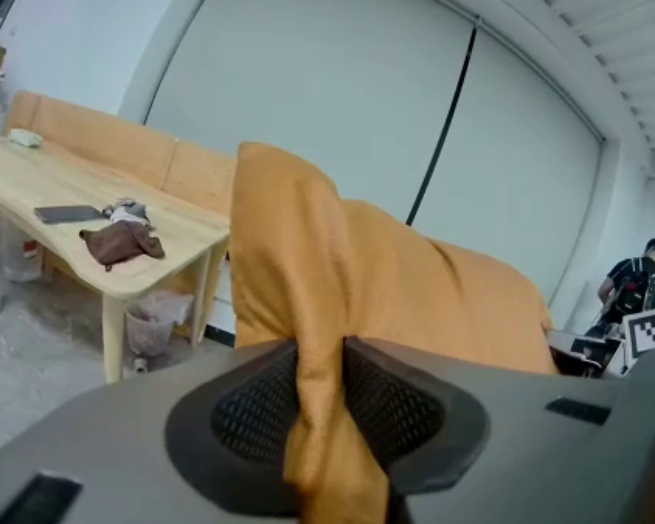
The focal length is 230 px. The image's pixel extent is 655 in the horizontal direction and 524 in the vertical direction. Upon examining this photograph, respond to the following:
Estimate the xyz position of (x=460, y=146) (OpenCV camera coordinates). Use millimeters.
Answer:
(820, -677, 1212)

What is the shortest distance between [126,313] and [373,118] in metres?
1.538

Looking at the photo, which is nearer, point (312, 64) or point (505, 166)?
point (312, 64)

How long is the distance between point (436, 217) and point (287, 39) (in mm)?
1376

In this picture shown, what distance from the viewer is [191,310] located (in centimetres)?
104.1

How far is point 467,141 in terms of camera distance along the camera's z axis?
120.5cm

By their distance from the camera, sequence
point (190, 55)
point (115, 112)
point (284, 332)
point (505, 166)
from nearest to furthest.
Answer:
1. point (284, 332)
2. point (115, 112)
3. point (190, 55)
4. point (505, 166)

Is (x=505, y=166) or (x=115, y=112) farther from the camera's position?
(x=505, y=166)

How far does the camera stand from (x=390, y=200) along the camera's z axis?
4.232 ft

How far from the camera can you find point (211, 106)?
40.96 inches

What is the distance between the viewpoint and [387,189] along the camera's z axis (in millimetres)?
1269

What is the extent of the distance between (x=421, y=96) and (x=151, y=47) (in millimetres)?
1566

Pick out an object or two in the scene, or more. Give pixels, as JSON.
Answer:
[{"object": "table", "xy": [10, 172]}]

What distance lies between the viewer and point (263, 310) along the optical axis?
11.5cm

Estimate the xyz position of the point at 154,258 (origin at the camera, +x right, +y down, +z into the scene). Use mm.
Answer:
(-356, 3, 420)

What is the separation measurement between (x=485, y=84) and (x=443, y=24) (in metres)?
0.483

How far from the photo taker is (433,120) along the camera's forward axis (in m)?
1.156

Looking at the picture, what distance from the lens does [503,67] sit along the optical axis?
1.046m
